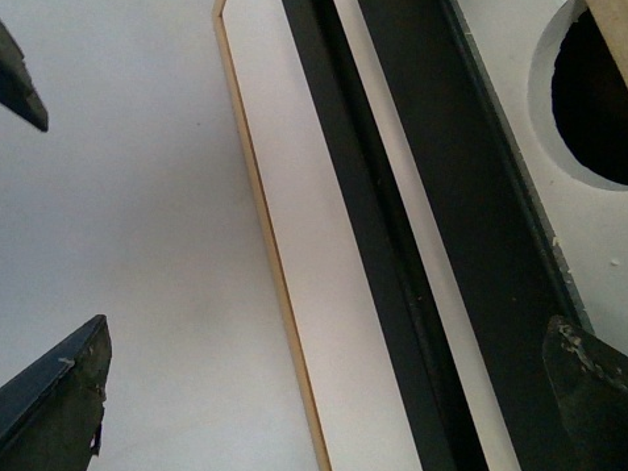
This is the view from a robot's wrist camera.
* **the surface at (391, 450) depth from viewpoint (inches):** 8
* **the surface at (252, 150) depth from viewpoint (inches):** 11
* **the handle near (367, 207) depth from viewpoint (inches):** 4
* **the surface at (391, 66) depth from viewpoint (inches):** 5
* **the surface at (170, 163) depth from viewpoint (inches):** 11
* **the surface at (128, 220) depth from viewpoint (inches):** 10
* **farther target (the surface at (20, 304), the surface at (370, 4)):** surface at (20, 304)
